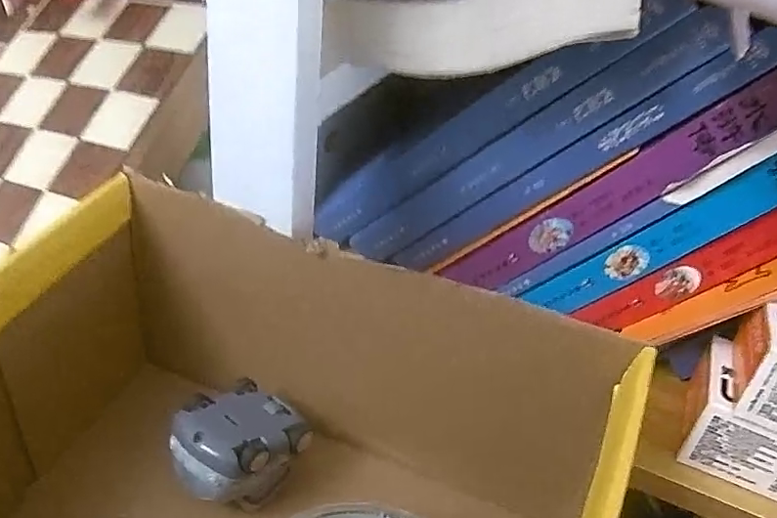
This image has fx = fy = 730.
- the small grey-blue toy at (232, 445), width
A rough figure will do.
- 0.05 meters.
- Could you estimate how far the small grey-blue toy at (232, 445) is from the camera? A rough figure will do.
- 0.29 meters.
